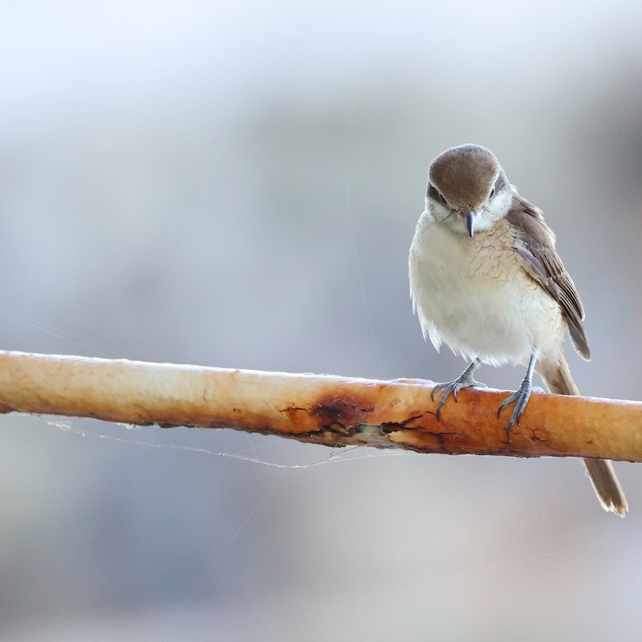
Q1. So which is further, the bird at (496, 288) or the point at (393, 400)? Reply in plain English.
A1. The bird at (496, 288) is farther.

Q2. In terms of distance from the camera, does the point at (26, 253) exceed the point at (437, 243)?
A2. Yes.

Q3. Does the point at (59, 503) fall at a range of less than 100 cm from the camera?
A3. Yes.

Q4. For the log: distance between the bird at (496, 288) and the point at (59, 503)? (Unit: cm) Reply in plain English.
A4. 27.0 cm

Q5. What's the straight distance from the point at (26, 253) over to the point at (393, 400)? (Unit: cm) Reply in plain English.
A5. Just about 30.8 cm.

